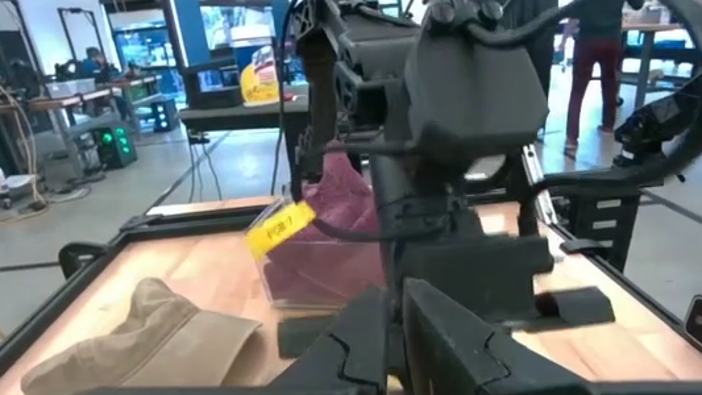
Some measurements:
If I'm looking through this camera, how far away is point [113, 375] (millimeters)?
403 mm
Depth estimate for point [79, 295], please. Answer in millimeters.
611 mm
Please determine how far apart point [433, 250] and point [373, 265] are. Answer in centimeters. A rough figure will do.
26 cm
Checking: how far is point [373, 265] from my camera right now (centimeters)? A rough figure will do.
49 cm
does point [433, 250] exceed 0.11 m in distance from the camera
yes
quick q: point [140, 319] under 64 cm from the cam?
yes
